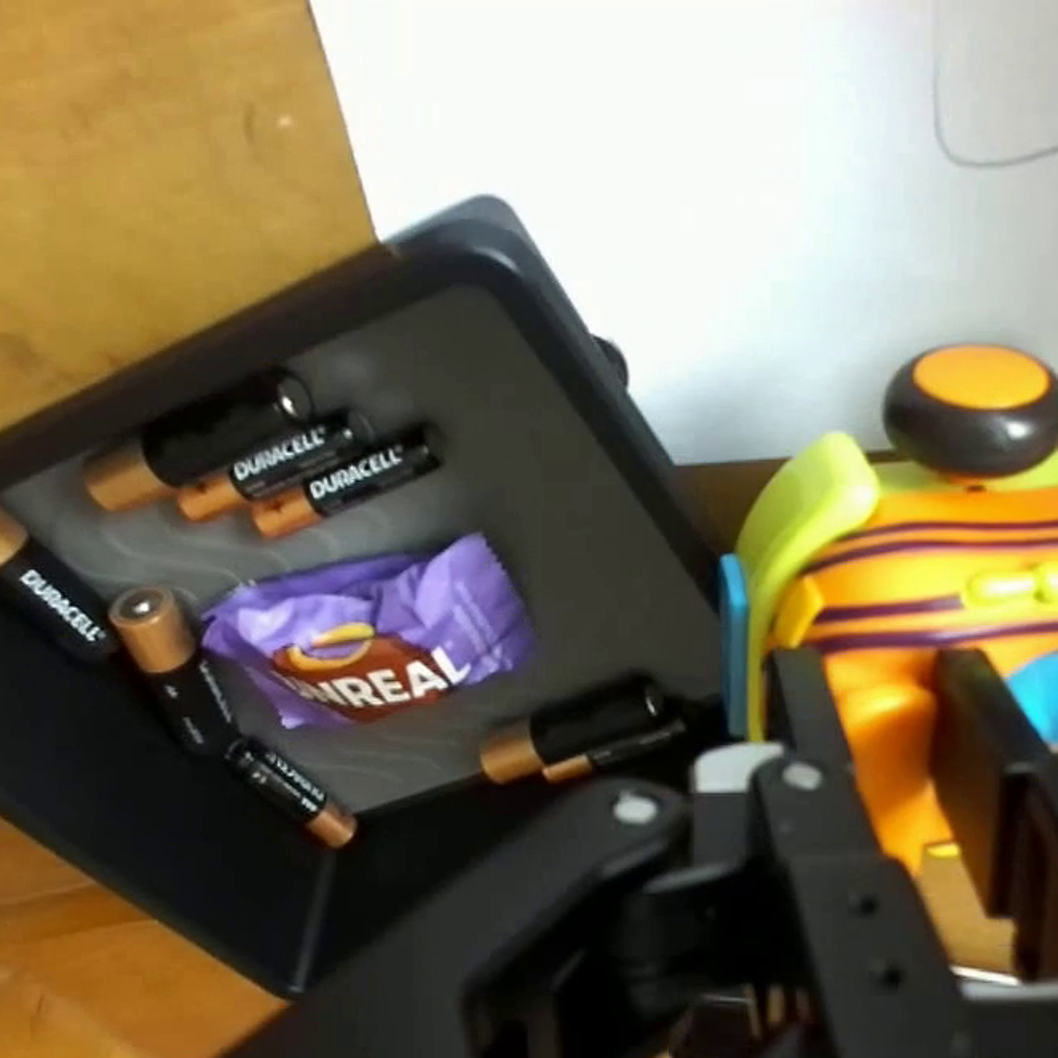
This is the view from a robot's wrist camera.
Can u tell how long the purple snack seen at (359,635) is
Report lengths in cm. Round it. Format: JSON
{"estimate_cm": 6}

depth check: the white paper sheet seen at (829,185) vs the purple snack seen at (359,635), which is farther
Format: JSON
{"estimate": "purple snack"}

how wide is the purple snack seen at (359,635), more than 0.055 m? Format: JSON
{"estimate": false}

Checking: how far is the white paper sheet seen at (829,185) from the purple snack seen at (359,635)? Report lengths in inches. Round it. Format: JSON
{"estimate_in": 5}

